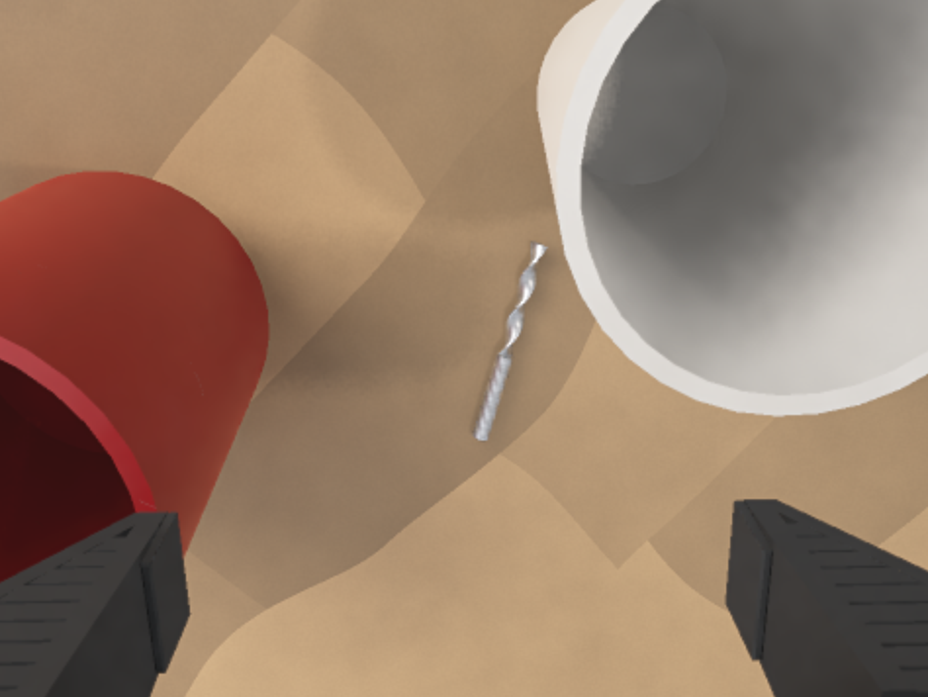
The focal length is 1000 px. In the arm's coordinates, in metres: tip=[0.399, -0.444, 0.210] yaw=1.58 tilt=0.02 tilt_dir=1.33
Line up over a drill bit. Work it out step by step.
Drill bit: at (508, 349)
Spot straight below the gripper: (441, 322)
Gap right in the picture ≈ 0.016 m
Gap up in the picture ≈ -0.006 m
Picture right, in the arm's axes = (cos(yaw), sin(yaw)) = (cos(1.58), sin(1.58)) = (-0.009, 1.000)
Picture up, in the arm's axes = (-sin(yaw), cos(yaw)) = (-1.000, -0.009)
Move = gap right × picture right + gap up × picture up = 0.016 × (-0.009, 1.000) + (-0.006) × (-1.000, -0.009) = (0.006, 0.016) m
Goal = tip + move = (0.399, -0.444) + (0.006, 0.016) = (0.405, -0.428) m
Distance to move = √(0.006² + 0.016²) = 0.017 m
Already lined up (within 0.02 m)? 0.017 < 0.02, so yes
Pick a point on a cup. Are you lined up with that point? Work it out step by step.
Cup: at (809, 149)
Spot straight below the gripper: (441, 322)
Gap right in the picture ≈ 0.069 m
Gap up in the picture ≈ 0.047 m
Picture right, in the arm's axes = (cos(yaw), sin(yaw)) = (cos(1.58), sin(1.58)) = (-0.009, 1.000)
Picture up, in the arm's axes = (-sin(yaw), cos(yaw)) = (-1.000, -0.009)
Move = gap right × picture right + gap up × picture up = 0.069 × (-0.009, 1.000) + 0.047 × (-1.000, -0.009) = (-0.048, 0.069) m
Goal = tip + move = (0.399, -0.444) + (-0.048, 0.069) = (0.351, -0.375) m
Distance to move = √((-0.048)² + 0.069²) = 0.084 m
Lined up (within 0.02 m)? 0.084 ≥ 0.02, so no
